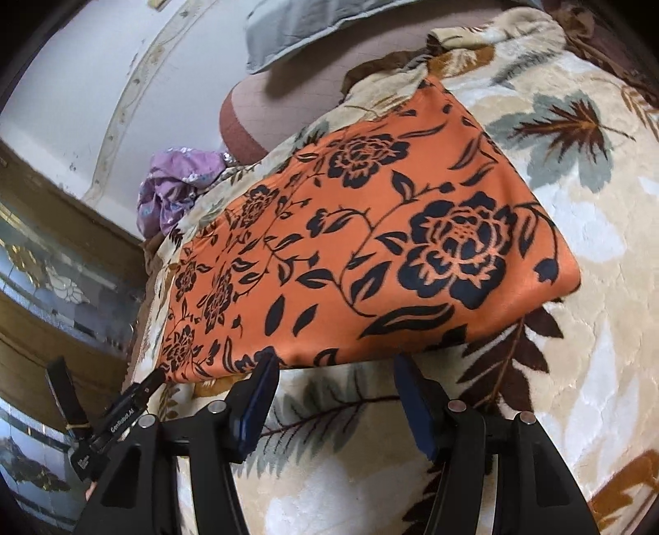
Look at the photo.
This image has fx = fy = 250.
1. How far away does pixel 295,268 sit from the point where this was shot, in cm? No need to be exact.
roughly 20 centimeters
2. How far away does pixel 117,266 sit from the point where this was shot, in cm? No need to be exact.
roughly 88 centimeters
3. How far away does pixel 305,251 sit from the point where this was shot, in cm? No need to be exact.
roughly 20 centimeters
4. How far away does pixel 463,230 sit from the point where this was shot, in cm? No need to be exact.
roughly 12 centimeters
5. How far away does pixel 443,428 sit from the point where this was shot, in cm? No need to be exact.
roughly 7 centimeters
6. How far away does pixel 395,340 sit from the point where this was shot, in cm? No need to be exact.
roughly 13 centimeters
